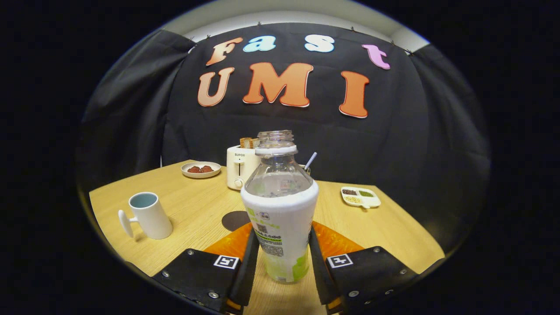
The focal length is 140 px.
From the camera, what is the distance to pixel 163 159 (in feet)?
2.914

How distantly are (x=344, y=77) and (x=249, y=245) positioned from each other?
777 millimetres

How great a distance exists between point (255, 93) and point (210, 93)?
0.329 metres

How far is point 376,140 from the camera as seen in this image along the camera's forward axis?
58.7 cm

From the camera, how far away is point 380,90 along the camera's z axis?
1.686ft

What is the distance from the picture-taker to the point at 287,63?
561mm

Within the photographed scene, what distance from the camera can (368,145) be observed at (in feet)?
1.977

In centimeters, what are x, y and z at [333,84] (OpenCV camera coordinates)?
(23.4, -42.6, 55.3)

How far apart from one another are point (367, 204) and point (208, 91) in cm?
103.6

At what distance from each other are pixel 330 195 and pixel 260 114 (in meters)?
0.516

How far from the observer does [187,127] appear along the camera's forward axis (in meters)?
0.797

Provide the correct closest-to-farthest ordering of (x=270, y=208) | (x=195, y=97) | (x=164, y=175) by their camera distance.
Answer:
(x=270, y=208)
(x=164, y=175)
(x=195, y=97)

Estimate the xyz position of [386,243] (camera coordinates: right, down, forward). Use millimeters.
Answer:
(242, 214, 215)

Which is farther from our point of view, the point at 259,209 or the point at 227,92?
the point at 227,92

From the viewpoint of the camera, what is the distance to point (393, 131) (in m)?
0.552

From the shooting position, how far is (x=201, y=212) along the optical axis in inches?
11.87

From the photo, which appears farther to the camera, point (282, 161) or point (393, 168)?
point (393, 168)
